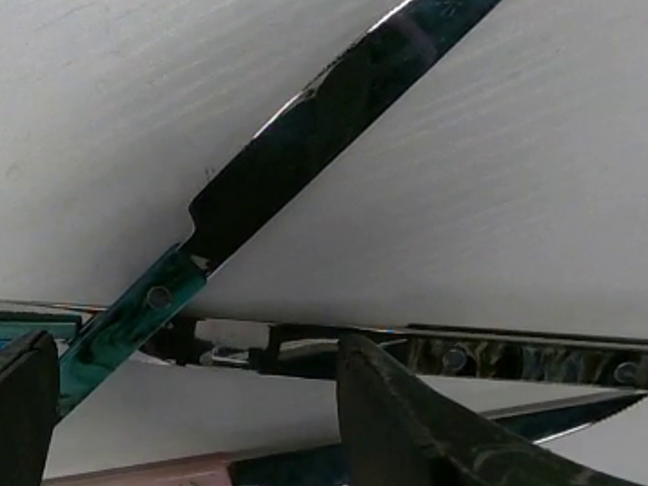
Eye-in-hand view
Pixel (287, 102) lies at roughly 7 in from the camera.
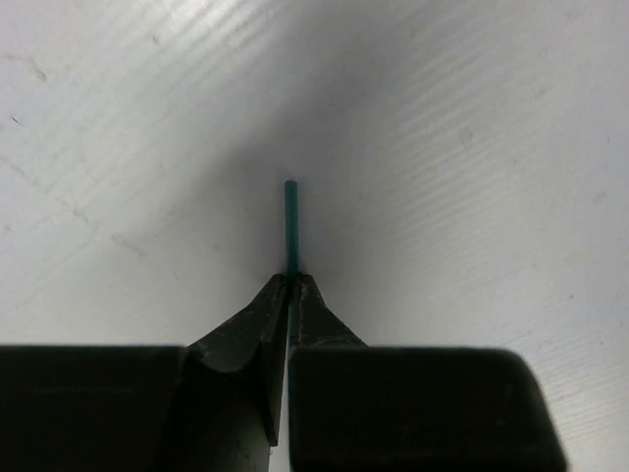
Pixel (422, 122) lies at roughly 5 in from the camera.
